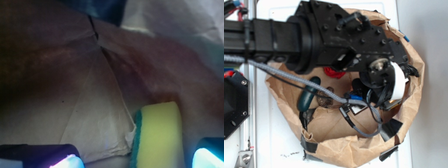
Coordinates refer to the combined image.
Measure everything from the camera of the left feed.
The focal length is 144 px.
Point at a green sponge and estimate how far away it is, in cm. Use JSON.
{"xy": [157, 146], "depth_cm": 8.5}
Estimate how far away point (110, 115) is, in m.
0.114
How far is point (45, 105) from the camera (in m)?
0.115
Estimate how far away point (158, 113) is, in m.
0.097
